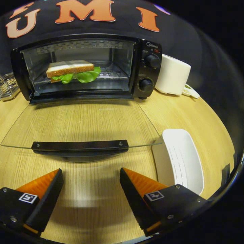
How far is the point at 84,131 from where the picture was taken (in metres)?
0.196

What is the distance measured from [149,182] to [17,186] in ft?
0.645

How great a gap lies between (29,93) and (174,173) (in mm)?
330

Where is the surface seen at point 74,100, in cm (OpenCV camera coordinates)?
(-10.6, -5.8, 23.3)

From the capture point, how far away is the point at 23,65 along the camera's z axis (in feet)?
0.431

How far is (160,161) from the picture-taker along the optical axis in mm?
161

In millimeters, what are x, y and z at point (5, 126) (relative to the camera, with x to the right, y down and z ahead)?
(-271, 8, 154)

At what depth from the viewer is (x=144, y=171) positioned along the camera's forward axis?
0.164m

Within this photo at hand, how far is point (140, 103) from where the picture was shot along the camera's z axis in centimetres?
30.3

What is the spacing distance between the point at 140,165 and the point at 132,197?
3.25 inches

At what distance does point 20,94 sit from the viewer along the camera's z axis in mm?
245

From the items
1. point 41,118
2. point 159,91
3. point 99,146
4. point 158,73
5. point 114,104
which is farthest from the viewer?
point 159,91

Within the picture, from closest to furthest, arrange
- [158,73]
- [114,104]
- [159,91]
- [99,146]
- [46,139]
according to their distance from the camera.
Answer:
[99,146] → [46,139] → [158,73] → [114,104] → [159,91]

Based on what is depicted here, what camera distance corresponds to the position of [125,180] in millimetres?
123

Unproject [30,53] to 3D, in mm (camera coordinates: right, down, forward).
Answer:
(-183, -188, 135)

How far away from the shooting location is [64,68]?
161 millimetres

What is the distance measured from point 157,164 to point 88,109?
7.76 inches

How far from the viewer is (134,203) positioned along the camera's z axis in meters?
0.081

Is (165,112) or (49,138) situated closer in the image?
(49,138)

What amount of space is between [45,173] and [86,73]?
0.218 m

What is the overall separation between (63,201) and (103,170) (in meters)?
0.083

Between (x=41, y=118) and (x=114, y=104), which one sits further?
(x=114, y=104)

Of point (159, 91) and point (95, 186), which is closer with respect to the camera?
point (95, 186)
